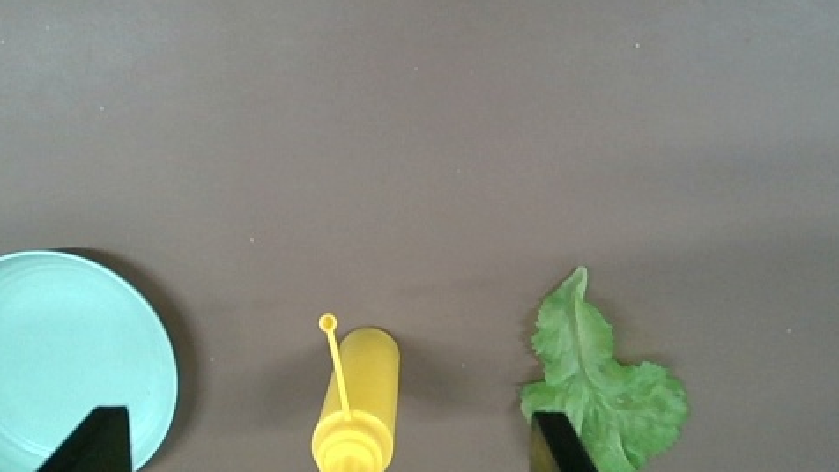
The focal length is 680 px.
Operator: Splitting the image down the middle and listing items per half, on which half's list, right or left, does the green lettuce leaf not appear?
Robot: Left
Operator: Turn the photo upside down with a half-turn. Is the yellow squeeze bottle at (351,444) then to the left or right of the green lettuce leaf?
Robot: Right
